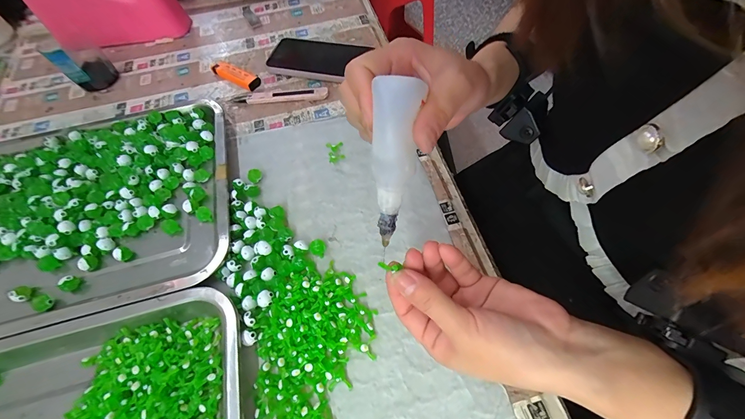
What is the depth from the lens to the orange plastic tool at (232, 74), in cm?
46.0
